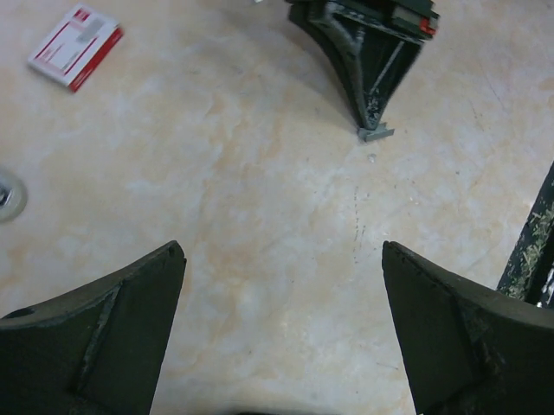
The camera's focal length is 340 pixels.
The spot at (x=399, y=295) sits 12.6 centimetres from the camera.
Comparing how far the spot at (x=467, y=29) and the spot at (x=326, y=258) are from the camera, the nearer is the spot at (x=326, y=258).
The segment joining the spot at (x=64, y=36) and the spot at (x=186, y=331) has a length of 25.2 centimetres.
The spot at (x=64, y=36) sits 26.7 centimetres from the camera.
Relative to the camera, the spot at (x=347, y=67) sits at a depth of 26.6 centimetres.
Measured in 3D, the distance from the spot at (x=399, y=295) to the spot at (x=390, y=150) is 21.8 centimetres.
